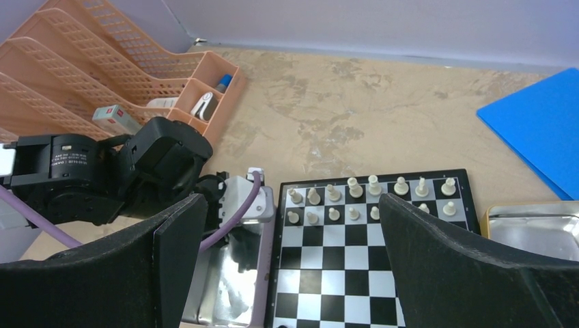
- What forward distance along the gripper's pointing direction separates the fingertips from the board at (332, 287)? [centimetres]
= 4.1
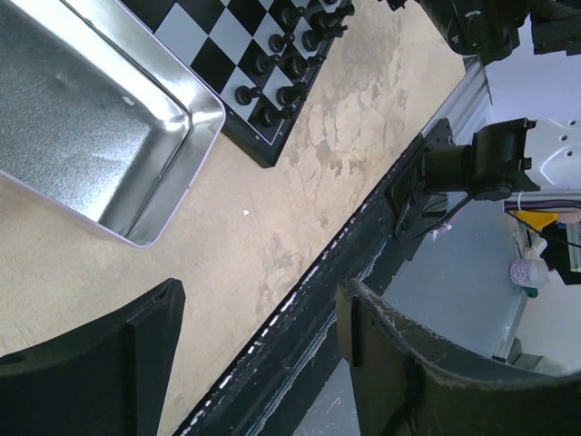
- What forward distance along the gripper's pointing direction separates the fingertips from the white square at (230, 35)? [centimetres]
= 23.8
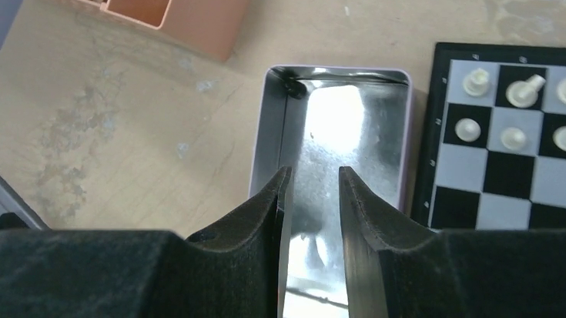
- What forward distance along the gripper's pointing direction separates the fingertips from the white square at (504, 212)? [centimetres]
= 2.4
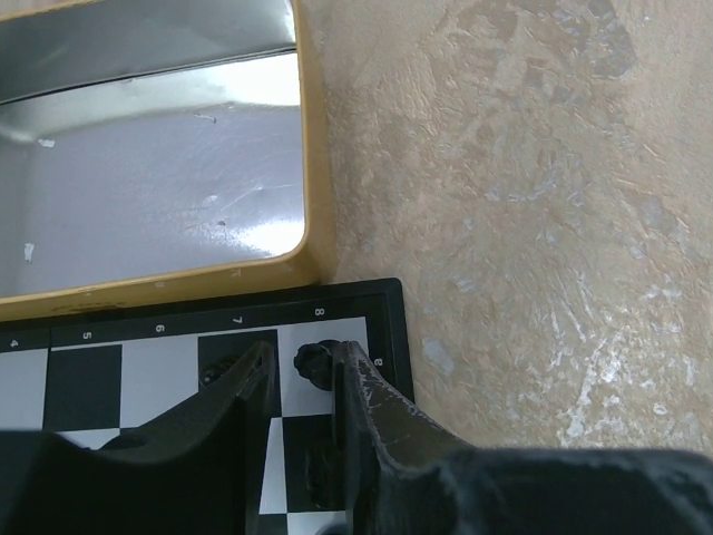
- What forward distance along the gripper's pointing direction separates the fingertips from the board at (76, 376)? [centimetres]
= 1.4
